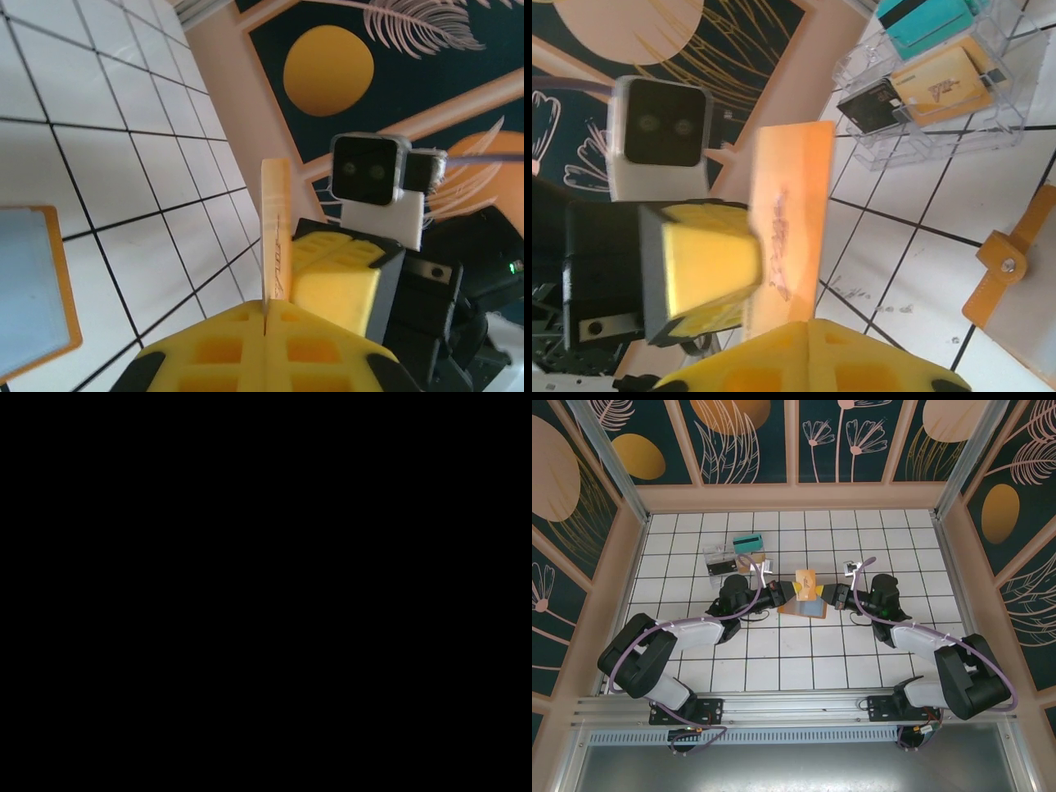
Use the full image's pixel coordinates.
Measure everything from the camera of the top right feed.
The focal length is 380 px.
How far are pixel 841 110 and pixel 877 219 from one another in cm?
13.7

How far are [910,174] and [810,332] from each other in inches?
13.52

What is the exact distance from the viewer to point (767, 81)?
0.754 metres

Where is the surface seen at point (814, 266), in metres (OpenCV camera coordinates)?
(0.005, 0.018, 0.100)

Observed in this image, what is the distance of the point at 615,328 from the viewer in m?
0.176

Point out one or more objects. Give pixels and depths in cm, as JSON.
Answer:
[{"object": "tray", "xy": [941, 70], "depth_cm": 31.4}, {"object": "card", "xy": [791, 205], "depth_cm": 10.7}]

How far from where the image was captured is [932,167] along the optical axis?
37.2cm

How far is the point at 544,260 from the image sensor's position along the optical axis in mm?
224

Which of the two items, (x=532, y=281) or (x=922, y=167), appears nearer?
(x=532, y=281)

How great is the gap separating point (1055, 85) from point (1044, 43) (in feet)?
0.173

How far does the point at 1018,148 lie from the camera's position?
0.291 m

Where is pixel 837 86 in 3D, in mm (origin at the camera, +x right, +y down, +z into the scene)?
(84, -212, 744)

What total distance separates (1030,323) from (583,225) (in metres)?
0.242

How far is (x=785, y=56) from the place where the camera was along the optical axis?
759mm

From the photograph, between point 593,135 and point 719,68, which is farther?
point 719,68

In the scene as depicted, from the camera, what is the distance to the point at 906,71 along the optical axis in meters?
0.342

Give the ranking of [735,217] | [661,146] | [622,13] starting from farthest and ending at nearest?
[622,13], [661,146], [735,217]

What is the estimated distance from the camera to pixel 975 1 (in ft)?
0.945
